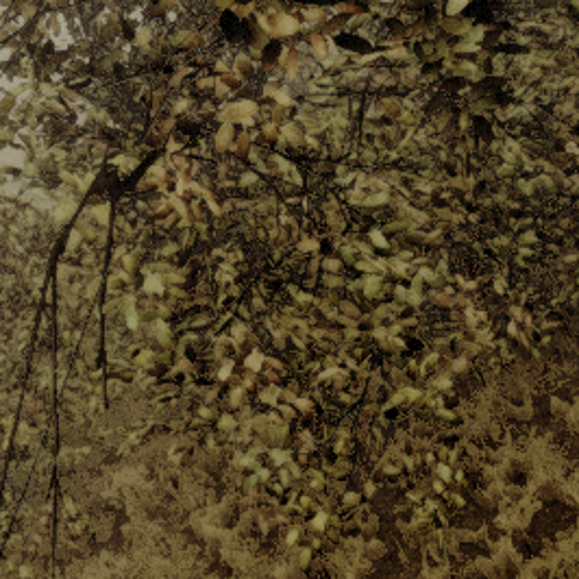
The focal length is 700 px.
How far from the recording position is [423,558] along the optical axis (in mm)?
6731

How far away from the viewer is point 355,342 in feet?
15.4

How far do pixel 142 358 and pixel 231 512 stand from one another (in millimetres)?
4315

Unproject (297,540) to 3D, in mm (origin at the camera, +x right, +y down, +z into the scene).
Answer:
(-3, 1691, 5153)

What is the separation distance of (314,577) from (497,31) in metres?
5.50

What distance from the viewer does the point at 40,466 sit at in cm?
724

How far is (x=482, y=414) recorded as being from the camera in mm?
7414

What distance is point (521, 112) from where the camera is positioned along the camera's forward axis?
521 cm

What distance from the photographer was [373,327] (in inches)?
179

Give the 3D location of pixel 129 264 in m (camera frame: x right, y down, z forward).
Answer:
(-0.84, -0.14, 3.51)

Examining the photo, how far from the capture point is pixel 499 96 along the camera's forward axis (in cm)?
372

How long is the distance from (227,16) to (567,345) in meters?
6.65

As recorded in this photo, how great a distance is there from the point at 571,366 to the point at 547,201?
2.28 metres

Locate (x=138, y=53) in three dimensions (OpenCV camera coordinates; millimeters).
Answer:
(-903, -1406, 3884)

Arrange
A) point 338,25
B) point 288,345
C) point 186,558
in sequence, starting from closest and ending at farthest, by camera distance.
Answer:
point 338,25 < point 288,345 < point 186,558

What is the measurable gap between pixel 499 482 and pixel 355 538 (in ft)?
4.52

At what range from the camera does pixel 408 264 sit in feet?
13.3

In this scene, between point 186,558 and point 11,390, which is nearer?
point 11,390

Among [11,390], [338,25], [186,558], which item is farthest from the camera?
[186,558]

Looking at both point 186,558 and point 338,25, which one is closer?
point 338,25

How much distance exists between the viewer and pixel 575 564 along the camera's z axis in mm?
6651

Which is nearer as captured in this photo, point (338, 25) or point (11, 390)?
point (338, 25)

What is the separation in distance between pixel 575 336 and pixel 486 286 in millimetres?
1977
